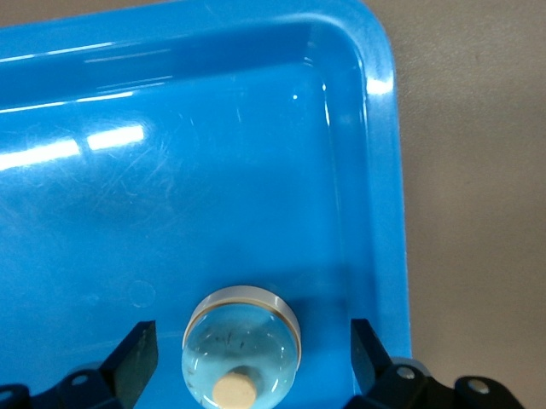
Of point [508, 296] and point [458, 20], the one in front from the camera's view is point [458, 20].
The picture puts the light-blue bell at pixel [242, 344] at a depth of 15.1 cm.
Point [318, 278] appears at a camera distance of 17.8 cm.
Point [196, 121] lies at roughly 16.4 cm from the camera.
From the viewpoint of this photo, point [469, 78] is 15.9 cm away.
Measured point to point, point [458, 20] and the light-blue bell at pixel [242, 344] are 18.2 cm apart.
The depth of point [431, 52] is 15.7 cm.
